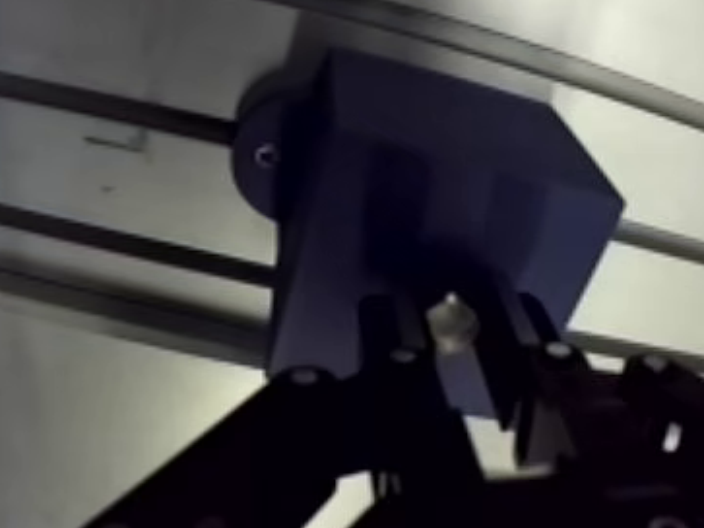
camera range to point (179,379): 11 inches
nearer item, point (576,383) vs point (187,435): point (576,383)
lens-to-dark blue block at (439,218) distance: 7 inches
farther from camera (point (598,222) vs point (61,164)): point (61,164)
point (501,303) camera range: 6 inches
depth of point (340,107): 7 inches
